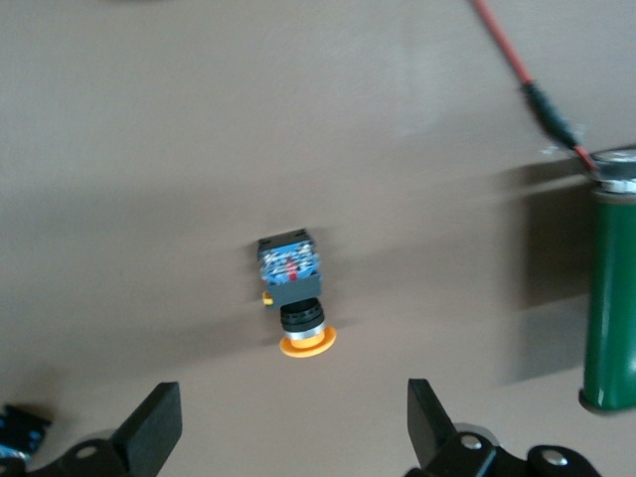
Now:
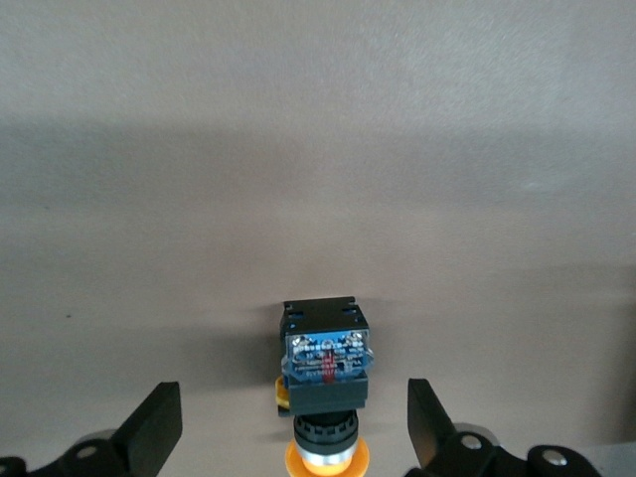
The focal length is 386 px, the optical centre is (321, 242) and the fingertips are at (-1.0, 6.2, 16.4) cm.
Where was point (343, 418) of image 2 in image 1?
[310, 306]
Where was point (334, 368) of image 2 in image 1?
[295, 269]
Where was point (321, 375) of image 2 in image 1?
[287, 275]
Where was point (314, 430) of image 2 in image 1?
[292, 316]
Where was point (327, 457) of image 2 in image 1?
[304, 332]
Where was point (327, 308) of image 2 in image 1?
[286, 235]
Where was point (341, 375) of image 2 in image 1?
[300, 273]
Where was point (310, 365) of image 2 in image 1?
[279, 269]
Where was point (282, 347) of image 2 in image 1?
[260, 264]
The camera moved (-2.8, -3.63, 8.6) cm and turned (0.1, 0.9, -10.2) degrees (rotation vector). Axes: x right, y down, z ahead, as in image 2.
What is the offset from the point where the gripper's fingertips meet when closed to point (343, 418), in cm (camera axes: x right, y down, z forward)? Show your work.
Same point in image 1: (310, 306)
Lens distortion: small
Corrected for the turn = (310, 306) rotated by (-0.1, -0.9, 10.2) degrees = (293, 303)
Disparity in y = 303 - 418 = -115 px
Pixels from centre = 303 - 242 = 61 px
Depth = (focal length * move down - pixels from centre * move ahead) / disparity = (386 * (-3.63) - 61 * 8.6) / (-115) = (-1401.18 - 524.6) / (-115) = -1925.78 / (-115) = 16.7 cm
Right of the camera = (x - centre x) * depth / focal length = (343 - 321) * 16.7 / 386 = 1.0 cm
Down from the camera = (y - centre y) * depth / focal length = (418 - 242) * 16.7 / 386 = 7.6 cm
Offset = (right, down, depth) - fingertips = (1.0, 7.6, 16.7) - (-1.0, 6.2, 16.4) = (2.0, 1.4, 0.3) cm
Would the fingertips close on that exact spot? maybe
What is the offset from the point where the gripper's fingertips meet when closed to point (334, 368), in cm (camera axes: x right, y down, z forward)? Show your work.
Same point in image 1: (295, 269)
Lens distortion: small
Corrected for the turn = (295, 269) rotated by (-0.1, -0.9, 10.2) degrees = (284, 264)
Disparity in y = 264 - 368 = -104 px
Pixels from centre = 264 - 242 = 22 px
Depth = (focal length * move down - pixels from centre * move ahead) / disparity = (386 * (-3.63) - 22 * 8.6) / (-104) = (-1401.18 - 189.2) / (-104) = -1590.38 / (-104) = 15.3 cm
Right of the camera = (x - centre x) * depth / focal length = (334 - 321) * 15.3 / 386 = 0.5 cm
Down from the camera = (y - centre y) * depth / focal length = (368 - 242) * 15.3 / 386 = 5.0 cm
Offset = (right, down, depth) - fingertips = (0.5, 5.0, 15.3) - (-1.0, 6.2, 16.4) = (1.5, -1.2, -1.1) cm
Would the fingertips close on that exact spot? maybe
